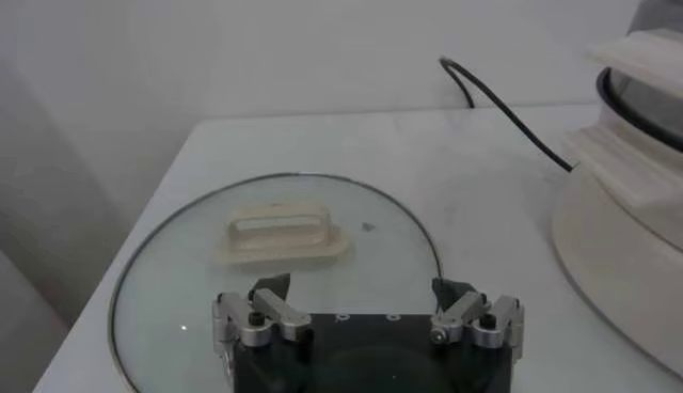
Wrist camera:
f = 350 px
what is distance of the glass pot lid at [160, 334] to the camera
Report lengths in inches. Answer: 10.1 in
